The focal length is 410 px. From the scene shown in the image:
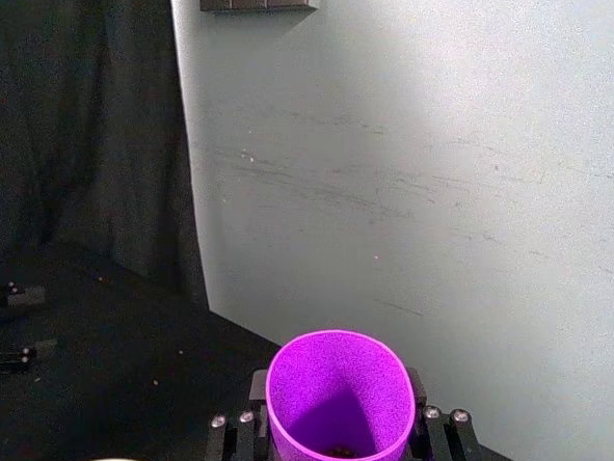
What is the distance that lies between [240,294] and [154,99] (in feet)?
1.665

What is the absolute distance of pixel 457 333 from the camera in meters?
0.743

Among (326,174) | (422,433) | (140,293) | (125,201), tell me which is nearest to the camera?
(422,433)

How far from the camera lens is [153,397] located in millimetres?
479

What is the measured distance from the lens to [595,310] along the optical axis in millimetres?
606

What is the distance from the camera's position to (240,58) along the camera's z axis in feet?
2.811

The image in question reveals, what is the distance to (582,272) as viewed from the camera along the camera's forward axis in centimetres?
60.3

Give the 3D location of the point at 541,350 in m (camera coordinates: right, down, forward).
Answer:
(0.386, 0.198, 0.666)

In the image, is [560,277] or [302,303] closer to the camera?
[560,277]

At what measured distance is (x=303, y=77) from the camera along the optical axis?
2.565 feet

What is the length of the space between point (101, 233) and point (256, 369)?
59.2 cm

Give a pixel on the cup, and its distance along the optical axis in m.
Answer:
(337,384), 0.165 m

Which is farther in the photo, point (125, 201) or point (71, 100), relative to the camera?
point (125, 201)

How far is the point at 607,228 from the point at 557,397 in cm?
29.8

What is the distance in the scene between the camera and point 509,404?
28.50 inches

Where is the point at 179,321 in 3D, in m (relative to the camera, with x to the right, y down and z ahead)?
(-0.194, 0.138, 0.618)

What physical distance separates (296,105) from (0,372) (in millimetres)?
631

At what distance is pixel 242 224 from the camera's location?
0.981 metres
